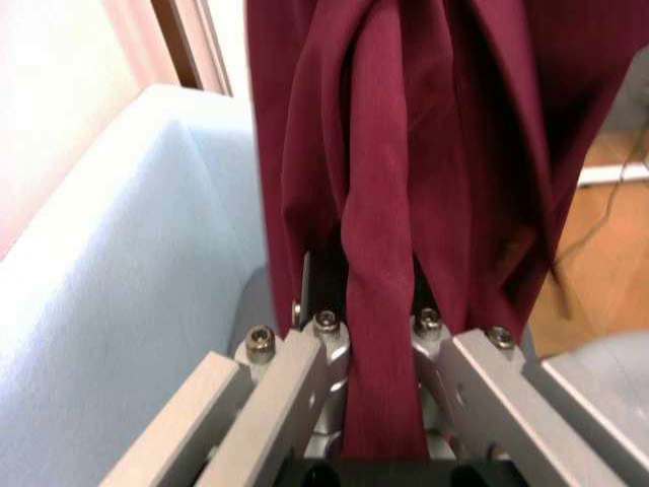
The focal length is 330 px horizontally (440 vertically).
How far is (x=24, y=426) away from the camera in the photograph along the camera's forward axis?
354 mm

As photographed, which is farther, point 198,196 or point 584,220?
point 584,220

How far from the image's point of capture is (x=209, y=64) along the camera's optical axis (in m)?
1.148

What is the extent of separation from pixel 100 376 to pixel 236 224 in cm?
39.4

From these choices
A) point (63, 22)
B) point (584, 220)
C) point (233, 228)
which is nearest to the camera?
point (63, 22)

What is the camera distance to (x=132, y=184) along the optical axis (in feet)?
1.761

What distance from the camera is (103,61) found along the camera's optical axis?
643 millimetres

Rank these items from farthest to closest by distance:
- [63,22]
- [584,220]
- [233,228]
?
[584,220]
[233,228]
[63,22]

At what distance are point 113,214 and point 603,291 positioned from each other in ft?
4.398

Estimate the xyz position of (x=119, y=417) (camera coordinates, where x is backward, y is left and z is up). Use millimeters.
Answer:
(-466, 288, -183)

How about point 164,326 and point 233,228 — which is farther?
point 233,228

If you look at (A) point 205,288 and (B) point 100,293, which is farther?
(A) point 205,288

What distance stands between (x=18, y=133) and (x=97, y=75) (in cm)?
19.7

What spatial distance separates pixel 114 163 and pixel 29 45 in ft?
0.559

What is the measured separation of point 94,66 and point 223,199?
0.300 m

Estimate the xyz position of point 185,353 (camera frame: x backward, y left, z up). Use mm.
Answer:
(-609, 253, -149)

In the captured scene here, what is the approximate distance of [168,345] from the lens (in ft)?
1.873

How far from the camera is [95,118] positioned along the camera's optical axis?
2.017 ft

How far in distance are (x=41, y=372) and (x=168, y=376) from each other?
206 millimetres

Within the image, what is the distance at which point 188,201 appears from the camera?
0.653 meters

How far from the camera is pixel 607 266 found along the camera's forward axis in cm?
108.9

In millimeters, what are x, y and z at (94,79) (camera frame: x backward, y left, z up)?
(-617, 428, 236)

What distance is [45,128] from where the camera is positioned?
512 mm
